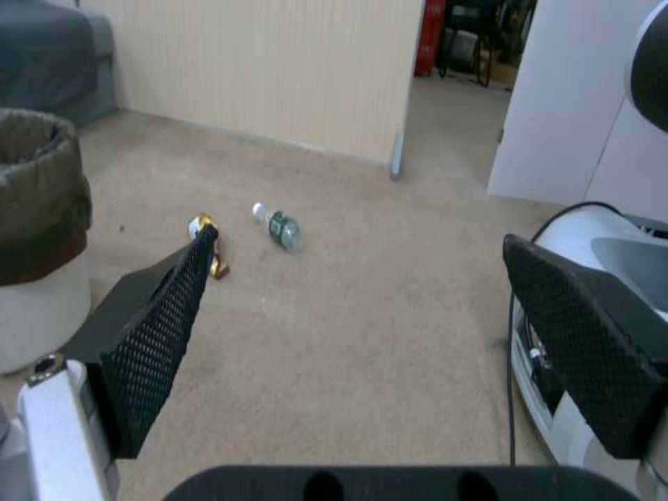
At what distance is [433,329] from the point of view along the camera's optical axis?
75.4 cm

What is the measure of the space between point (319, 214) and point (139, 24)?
985mm

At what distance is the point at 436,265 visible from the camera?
940 mm

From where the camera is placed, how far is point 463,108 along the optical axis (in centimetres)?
247.8

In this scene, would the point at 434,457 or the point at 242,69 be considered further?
the point at 242,69

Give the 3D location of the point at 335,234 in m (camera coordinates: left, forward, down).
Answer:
(0.002, 0.988, -0.038)

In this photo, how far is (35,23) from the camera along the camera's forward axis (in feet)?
3.420

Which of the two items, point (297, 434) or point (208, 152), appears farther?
point (208, 152)

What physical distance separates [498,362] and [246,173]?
0.894 metres

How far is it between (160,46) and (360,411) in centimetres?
136.9

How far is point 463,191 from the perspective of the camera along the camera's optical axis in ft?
4.411

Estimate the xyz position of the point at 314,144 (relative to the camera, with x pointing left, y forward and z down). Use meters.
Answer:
(0.088, 1.453, -0.341)

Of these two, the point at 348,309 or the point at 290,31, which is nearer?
the point at 348,309

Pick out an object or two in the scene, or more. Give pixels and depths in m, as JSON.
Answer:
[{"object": "bottle", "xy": [280, 227], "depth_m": 0.877}]

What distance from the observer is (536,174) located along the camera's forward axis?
1.333 meters

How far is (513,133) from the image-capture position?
1281mm

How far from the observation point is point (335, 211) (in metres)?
1.087

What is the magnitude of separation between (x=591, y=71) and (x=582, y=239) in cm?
88.7
